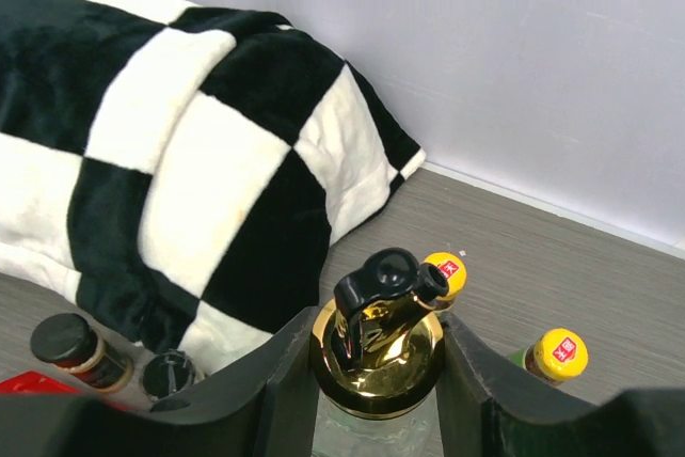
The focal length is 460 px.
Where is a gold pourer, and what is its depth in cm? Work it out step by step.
Position in the image: (376, 344)
Endpoints: (343, 410), (423, 263)
Size in the image = √((423 - 343)² + (410 - 263)²) = 167 px
Physical size ≈ 4.4 cm
Distance = focal length × physical size / size in the image = 460 × 4.4 / 167 = 12.1 cm
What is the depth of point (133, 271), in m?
0.369
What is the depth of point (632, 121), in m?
0.490
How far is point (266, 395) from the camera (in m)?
0.079
